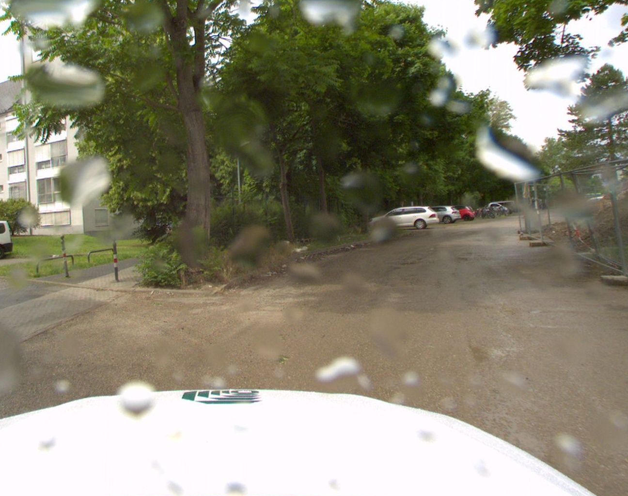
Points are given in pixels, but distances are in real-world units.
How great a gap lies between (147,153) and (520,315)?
308 inches

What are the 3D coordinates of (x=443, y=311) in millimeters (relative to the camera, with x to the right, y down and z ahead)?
(1728, 864, 7330)

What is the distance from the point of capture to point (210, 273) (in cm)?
930

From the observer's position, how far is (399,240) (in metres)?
21.2

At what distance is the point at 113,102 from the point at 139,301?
4.30 meters

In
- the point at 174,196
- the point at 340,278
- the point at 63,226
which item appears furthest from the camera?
the point at 63,226

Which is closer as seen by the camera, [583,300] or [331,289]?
[583,300]

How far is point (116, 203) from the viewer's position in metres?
23.4

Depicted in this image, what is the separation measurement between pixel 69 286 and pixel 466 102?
61.1 ft

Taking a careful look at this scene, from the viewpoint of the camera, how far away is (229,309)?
7441mm

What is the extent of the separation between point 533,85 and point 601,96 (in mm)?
64942

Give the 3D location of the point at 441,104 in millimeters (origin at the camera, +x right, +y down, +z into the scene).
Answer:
(5291, -6267, 21838)

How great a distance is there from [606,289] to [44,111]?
411 inches

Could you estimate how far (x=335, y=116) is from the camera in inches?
734

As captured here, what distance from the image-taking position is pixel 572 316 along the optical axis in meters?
6.85

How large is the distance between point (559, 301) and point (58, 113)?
371 inches

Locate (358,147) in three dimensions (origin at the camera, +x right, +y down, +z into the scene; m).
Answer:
(1.80, -4.57, 22.22)

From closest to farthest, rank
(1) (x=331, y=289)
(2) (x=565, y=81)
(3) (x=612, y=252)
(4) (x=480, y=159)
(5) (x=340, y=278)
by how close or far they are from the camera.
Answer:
(1) (x=331, y=289) < (5) (x=340, y=278) < (3) (x=612, y=252) < (2) (x=565, y=81) < (4) (x=480, y=159)

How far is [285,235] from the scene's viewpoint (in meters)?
17.4

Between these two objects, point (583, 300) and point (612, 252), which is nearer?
point (583, 300)

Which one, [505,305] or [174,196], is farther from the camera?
[174,196]

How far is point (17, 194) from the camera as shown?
135ft

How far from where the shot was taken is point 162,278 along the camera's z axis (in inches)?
356
